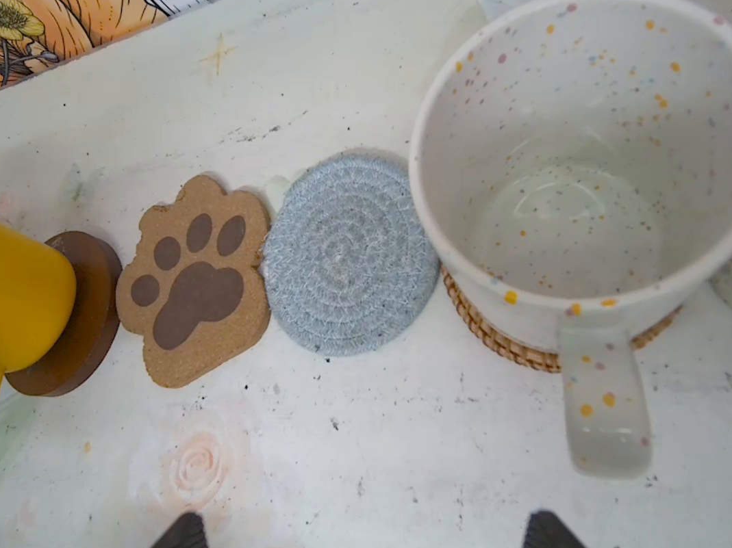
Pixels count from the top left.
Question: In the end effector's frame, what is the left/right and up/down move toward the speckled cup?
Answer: right by 10.2cm, then up by 3.9cm

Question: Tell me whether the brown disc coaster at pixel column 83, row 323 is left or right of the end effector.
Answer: left

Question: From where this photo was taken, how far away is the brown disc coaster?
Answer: about 30.4cm

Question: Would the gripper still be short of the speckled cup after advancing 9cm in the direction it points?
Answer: yes

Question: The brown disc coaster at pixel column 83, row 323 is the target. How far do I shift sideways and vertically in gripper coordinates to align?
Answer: left by 18.1cm, then down by 7.6cm

